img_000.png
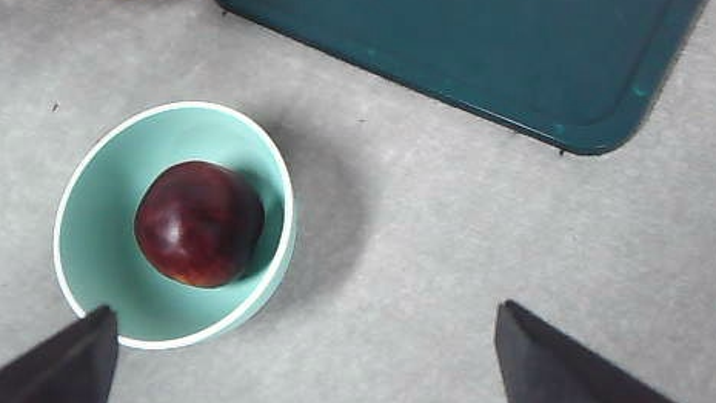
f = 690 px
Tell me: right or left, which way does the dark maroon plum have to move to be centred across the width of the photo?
Right.
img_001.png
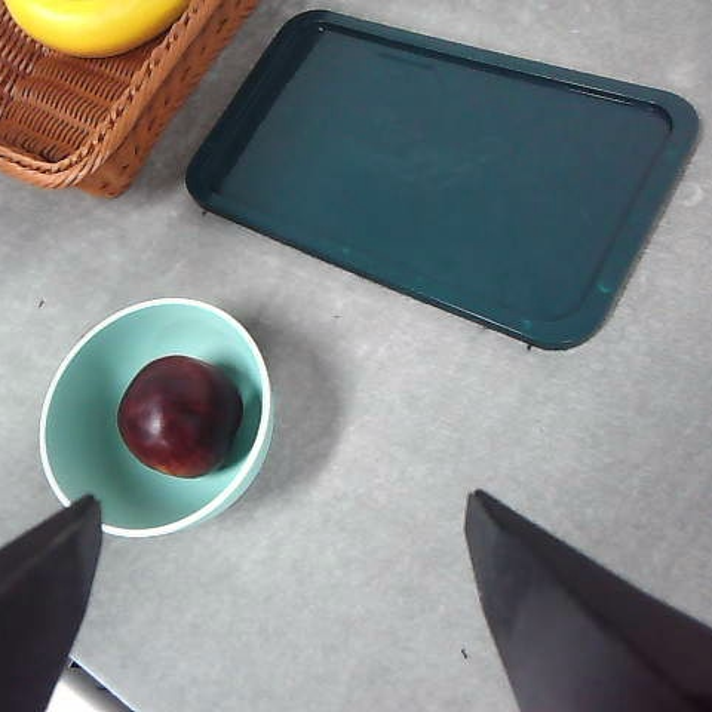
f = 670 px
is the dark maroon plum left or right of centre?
Left.
